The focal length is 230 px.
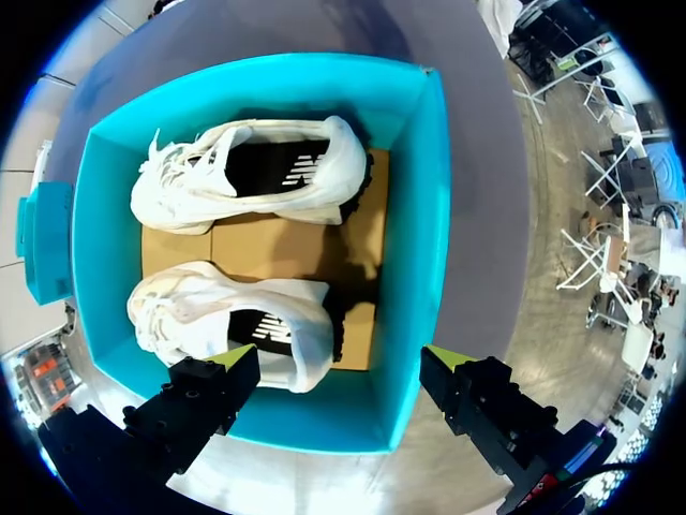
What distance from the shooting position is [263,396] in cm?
19.2

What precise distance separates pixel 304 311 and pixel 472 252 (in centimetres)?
22.3

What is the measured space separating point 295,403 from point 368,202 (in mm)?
227

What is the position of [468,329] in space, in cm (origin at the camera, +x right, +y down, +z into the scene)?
(18.2, 9.5, 27.7)

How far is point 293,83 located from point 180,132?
16.9 centimetres

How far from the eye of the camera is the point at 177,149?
164 mm

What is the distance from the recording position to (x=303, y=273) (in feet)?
0.84

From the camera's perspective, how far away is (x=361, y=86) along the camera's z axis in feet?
0.43

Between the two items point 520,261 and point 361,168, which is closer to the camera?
point 361,168

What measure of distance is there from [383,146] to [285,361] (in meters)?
0.26

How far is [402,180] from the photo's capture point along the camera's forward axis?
0.19 meters

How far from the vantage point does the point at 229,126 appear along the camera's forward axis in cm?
13.7

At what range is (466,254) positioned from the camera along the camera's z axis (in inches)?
10.36

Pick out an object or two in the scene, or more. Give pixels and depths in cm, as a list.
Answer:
- shoebox (413, 215): 15.9 cm
- shoes (252, 173): 20.1 cm

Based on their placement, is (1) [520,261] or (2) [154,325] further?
(1) [520,261]

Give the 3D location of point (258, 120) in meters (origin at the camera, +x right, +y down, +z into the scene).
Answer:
(-0.065, -0.113, 0.146)

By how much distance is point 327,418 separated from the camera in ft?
0.56
